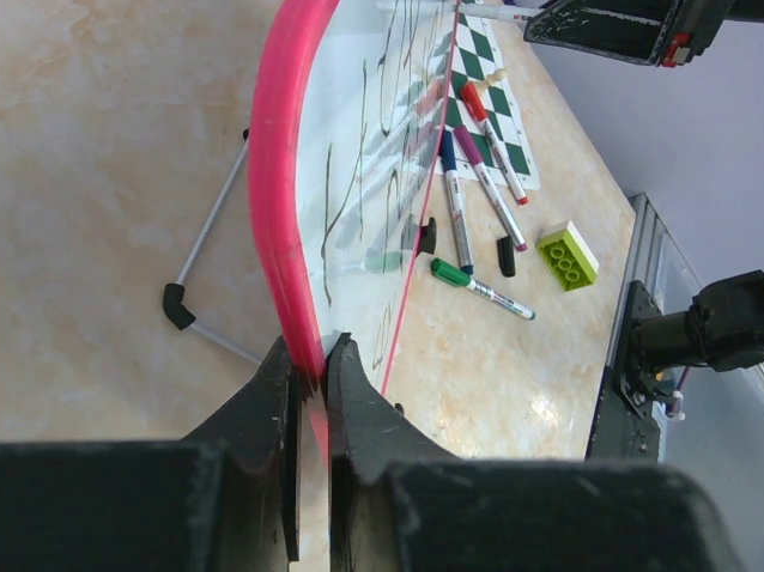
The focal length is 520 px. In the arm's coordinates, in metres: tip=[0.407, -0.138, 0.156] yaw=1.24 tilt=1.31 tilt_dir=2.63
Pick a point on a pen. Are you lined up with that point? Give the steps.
Pen: pixel (462, 135)
Where the gripper would land if lowered vertically: (153, 412)
Offset right in the image ≈ 0.276 m
Offset up in the image ≈ 0.293 m
Image right, in the arm's axes = (cos(yaw), sin(yaw)) = (cos(1.24), sin(1.24)) = (0.325, 0.946)
Image up, in the arm's axes = (-sin(yaw), cos(yaw)) = (-0.946, 0.325)
Move = offset right × image right + offset up × image up = 0.276 × (0.325, 0.946) + 0.293 × (-0.946, 0.325) = (-0.187, 0.356) m
Goal = tip + move = (0.407, -0.138) + (-0.187, 0.356) = (0.220, 0.218) m
Length of the move = √((-0.187)² + 0.356²) = 0.402 m
Lined up (within 0.02 m)? 0.402 ≥ 0.02, so no
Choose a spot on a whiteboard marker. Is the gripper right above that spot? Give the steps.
Whiteboard marker: pixel (462, 244)
Where the gripper would land if lowered vertically: (153, 412)
Offset right in the image ≈ 0.259 m
Offset up in the image ≈ 0.169 m
Image right, in the arm's axes = (cos(yaw), sin(yaw)) = (cos(1.24), sin(1.24)) = (0.325, 0.946)
Image up, in the arm's axes = (-sin(yaw), cos(yaw)) = (-0.946, 0.325)
Move = offset right × image right + offset up × image up = 0.259 × (0.325, 0.946) + 0.169 × (-0.946, 0.325) = (-0.076, 0.300) m
Goal = tip + move = (0.407, -0.138) + (-0.076, 0.300) = (0.331, 0.162) m
Length of the move = √((-0.076)² + 0.300²) = 0.309 m
Lined up (within 0.02 m)? 0.309 ≥ 0.02, so no
